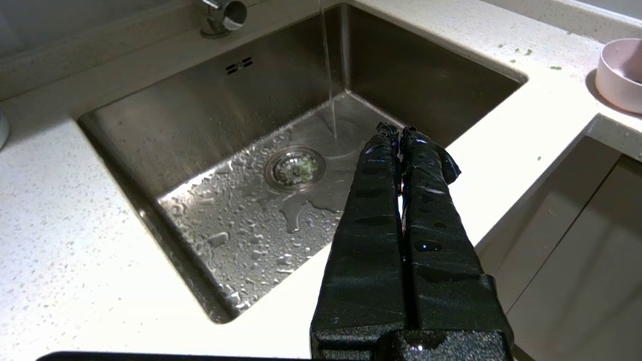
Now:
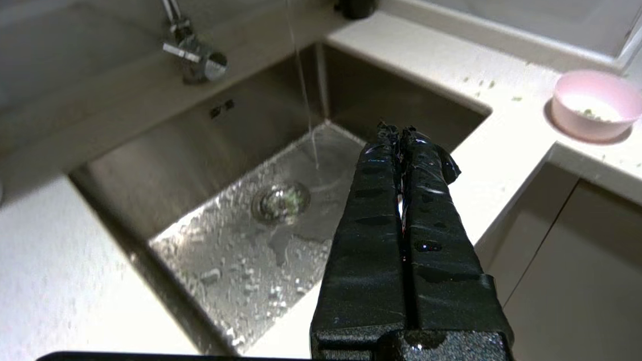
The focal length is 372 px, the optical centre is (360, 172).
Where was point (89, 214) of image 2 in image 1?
[95, 158]
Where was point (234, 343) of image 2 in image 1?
[239, 306]
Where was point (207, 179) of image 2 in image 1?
[220, 140]
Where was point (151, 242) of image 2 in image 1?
[160, 200]
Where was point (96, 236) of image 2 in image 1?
[100, 179]
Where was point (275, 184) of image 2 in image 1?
[290, 150]
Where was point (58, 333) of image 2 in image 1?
[53, 273]
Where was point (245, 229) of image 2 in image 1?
[256, 193]
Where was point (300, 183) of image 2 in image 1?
[316, 151]
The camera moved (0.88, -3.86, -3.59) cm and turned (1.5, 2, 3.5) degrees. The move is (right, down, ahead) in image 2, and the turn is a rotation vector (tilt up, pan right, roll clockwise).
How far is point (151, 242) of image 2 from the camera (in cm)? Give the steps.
Same point in image 1: (160, 200)
Lens distortion: small
Corrected for the turn = (160, 200) rotated by (-1.5, -2, -3.5) degrees = (145, 223)
Disparity in y = 223 − 242 = -19 px
Pixels from centre = 223 − 172 = 51 px
Depth = (focal length × move down − pixels from centre × move ahead) ÷ disparity = (372 × (-3.86) − 51 × (-3.59)) ÷ (-19) = (-1435.92 − (-183.09)) ÷ (-19) = -1252.83 ÷ (-19) = 65.9 cm
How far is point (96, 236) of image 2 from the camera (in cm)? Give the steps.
Same point in image 1: (100, 179)
Lens distortion: small
Corrected for the turn = (100, 179) rotated by (-1.5, -2, -3.5) degrees = (81, 206)
Disparity in y = 206 − 236 = -30 px
Pixels from centre = 206 − 172 = 34 px
Depth = (focal length × move down − pixels from centre × move ahead) ÷ disparity = (372 × (-3.86) − 34 × (-3.59)) ÷ (-30) = (-1435.92 − (-122.06)) ÷ (-30) = -1313.86 ÷ (-30) = 43.8 cm
